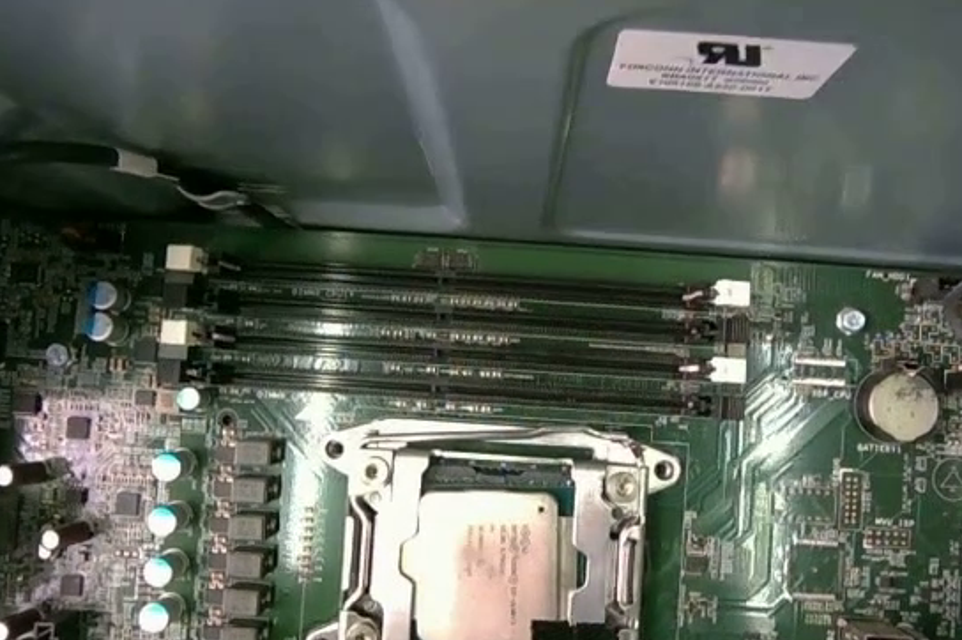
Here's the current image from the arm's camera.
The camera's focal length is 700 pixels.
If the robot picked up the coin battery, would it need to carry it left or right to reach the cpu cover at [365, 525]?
Left

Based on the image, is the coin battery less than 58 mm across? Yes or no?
Yes

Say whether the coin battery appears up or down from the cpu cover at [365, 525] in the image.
Up

